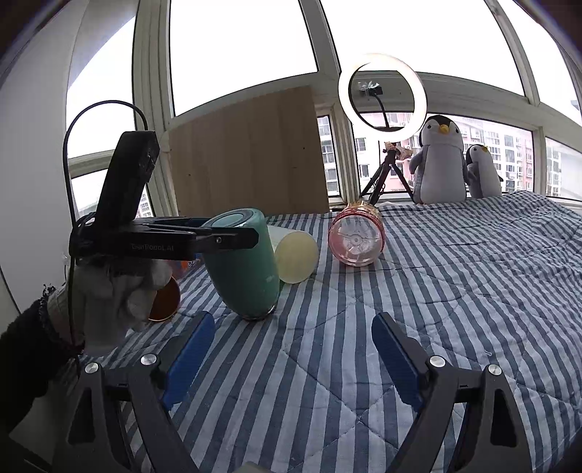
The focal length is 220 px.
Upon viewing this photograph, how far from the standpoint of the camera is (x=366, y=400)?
133mm

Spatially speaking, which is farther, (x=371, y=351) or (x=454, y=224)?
(x=454, y=224)

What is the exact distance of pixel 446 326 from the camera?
0.574 feet

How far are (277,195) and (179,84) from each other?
25.81 inches

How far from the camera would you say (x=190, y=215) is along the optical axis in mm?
752

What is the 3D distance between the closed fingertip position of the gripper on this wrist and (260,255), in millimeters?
95

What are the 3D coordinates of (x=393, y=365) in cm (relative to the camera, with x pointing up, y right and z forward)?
(-4.7, 4.2, 7.9)

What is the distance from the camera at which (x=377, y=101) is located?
1.610 feet

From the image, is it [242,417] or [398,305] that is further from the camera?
[398,305]

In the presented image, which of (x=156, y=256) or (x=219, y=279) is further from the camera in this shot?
(x=219, y=279)

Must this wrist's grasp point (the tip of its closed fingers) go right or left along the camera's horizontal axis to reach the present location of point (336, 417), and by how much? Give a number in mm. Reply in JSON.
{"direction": "right", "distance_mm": 30}

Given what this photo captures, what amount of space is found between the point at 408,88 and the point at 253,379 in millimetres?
765

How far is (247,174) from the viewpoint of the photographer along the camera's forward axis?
2.140ft

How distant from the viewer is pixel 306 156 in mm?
600

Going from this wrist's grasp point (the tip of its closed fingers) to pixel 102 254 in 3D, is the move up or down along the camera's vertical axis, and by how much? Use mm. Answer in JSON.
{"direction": "up", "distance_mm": 35}

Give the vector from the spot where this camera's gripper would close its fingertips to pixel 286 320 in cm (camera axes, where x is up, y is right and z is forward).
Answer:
(-3.8, -0.7, 10.9)

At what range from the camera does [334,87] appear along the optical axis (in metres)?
0.533

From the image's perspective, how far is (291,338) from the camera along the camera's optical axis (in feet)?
0.691

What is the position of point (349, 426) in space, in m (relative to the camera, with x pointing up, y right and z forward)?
(-0.121, 0.039, 0.117)

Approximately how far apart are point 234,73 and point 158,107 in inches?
13.85

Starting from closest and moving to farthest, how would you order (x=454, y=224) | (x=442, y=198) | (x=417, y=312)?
(x=417, y=312)
(x=454, y=224)
(x=442, y=198)

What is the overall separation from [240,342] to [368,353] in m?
0.128

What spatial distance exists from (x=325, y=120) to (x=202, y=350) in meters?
0.726

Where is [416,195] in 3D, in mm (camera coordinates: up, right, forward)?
(173, 378, 594)

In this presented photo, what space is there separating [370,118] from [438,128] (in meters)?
0.208

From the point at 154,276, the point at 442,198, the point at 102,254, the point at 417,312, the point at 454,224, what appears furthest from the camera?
the point at 442,198

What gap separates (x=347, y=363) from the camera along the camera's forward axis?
0.559 ft
